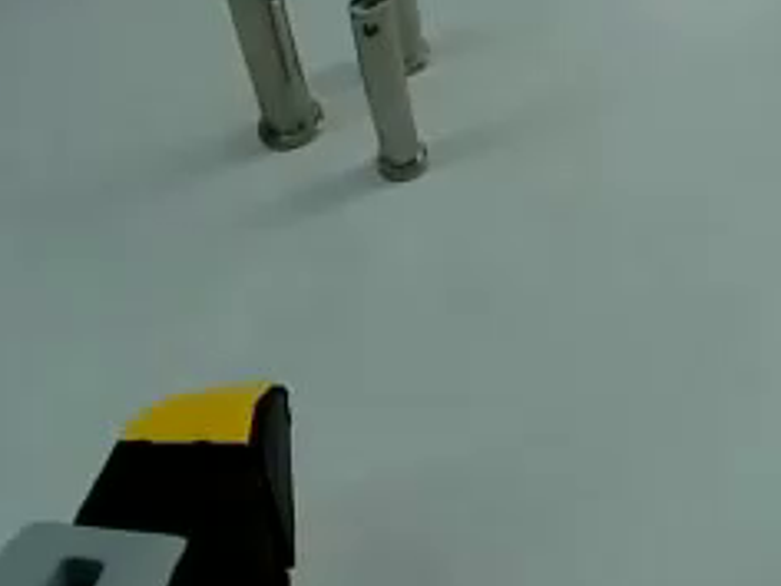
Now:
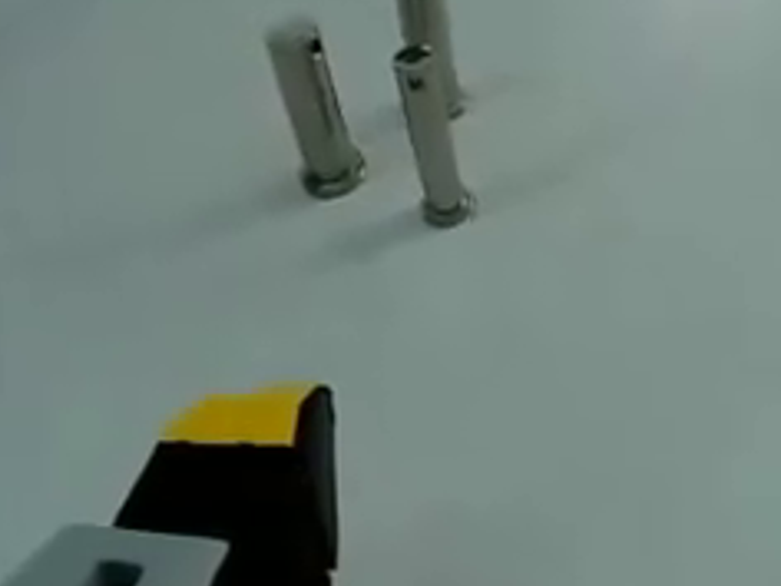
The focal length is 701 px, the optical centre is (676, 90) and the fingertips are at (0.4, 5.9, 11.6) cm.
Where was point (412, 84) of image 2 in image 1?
[367, 30]
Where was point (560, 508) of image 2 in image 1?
[517, 474]
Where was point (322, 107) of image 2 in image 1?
[280, 56]
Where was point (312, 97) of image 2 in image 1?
[271, 45]
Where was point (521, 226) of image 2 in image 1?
[484, 182]
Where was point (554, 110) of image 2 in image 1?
[528, 67]
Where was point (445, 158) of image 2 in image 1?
[402, 110]
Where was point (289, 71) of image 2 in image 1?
[247, 17]
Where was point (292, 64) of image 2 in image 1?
[251, 10]
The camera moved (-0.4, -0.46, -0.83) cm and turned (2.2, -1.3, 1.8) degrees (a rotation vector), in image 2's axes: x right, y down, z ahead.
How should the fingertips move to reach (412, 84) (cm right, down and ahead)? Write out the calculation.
In image 1: (367, 30)
Lens distortion: too large to triangulate
Depth by eye ≈ 19.6 cm
Right of the camera ≈ -7.8 cm
Down from the camera ≈ -0.2 cm
Offset = (right, down, depth) - fingertips = (-7.8, -0.2, 19.6) - (0.4, 5.9, 11.6) = (-8.2, -6.1, 8.0) cm
Would the fingertips close on that exact spot? no
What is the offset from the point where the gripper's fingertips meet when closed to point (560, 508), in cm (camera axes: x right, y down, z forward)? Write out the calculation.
In image 1: (517, 474)
Lens distortion: too large to triangulate
Depth by eye ≈ 15.0 cm
Right of the camera ≈ -2.9 cm
Down from the camera ≈ 10.4 cm
Offset = (right, down, depth) - fingertips = (-2.9, 10.4, 15.0) - (0.4, 5.9, 11.6) = (-3.3, 4.5, 3.4) cm
Would the fingertips close on that exact spot? no
